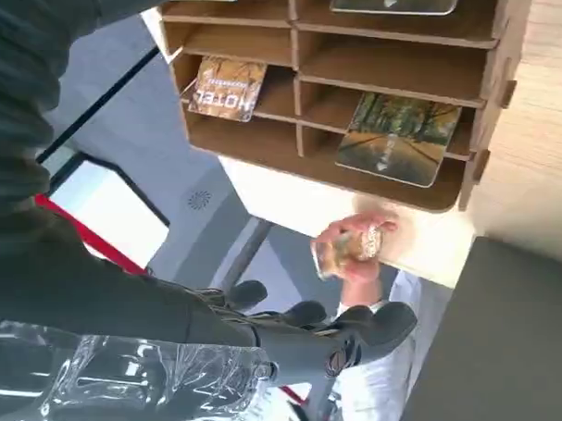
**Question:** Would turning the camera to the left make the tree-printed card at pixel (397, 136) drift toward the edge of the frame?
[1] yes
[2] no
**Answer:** 1

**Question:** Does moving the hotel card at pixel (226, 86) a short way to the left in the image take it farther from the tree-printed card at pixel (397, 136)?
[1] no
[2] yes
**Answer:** 2

